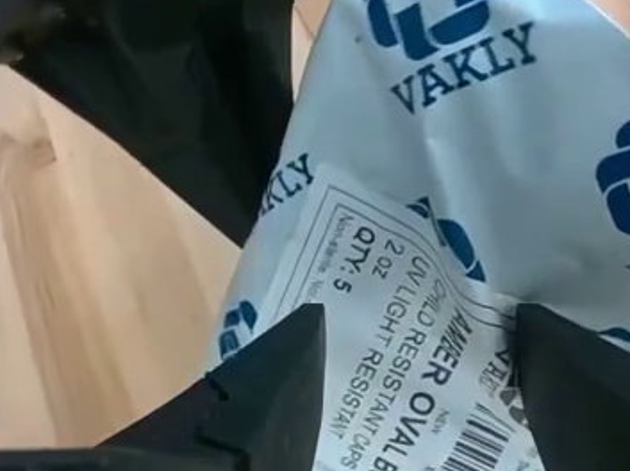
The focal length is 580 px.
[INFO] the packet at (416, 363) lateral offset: 0.3 cm to the left
